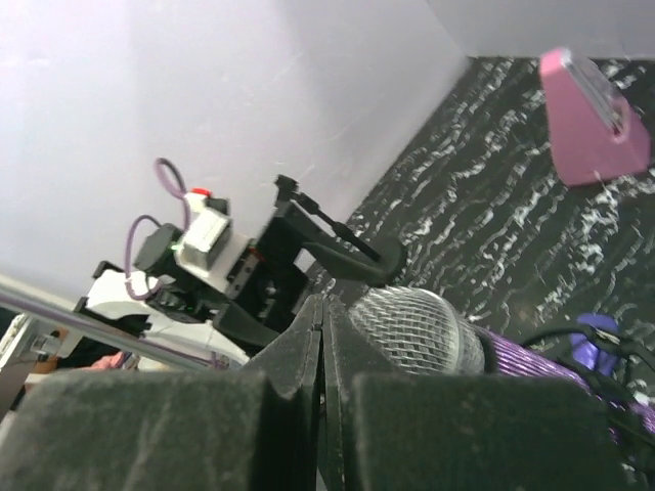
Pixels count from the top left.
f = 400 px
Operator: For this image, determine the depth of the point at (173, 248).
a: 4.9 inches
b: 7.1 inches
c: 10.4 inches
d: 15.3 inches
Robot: d: 15.3 inches
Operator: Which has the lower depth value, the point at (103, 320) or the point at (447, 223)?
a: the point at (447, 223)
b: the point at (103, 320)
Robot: b: the point at (103, 320)
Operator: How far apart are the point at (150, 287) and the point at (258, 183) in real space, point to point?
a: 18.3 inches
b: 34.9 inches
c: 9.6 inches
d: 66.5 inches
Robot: a: 18.3 inches
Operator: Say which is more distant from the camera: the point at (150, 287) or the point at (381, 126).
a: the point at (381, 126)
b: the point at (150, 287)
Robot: a: the point at (381, 126)
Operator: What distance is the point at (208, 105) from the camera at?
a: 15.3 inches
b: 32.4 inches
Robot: b: 32.4 inches
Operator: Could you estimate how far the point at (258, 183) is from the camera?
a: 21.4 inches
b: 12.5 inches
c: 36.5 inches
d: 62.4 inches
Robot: c: 36.5 inches
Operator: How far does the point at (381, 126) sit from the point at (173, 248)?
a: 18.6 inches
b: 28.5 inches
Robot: b: 28.5 inches
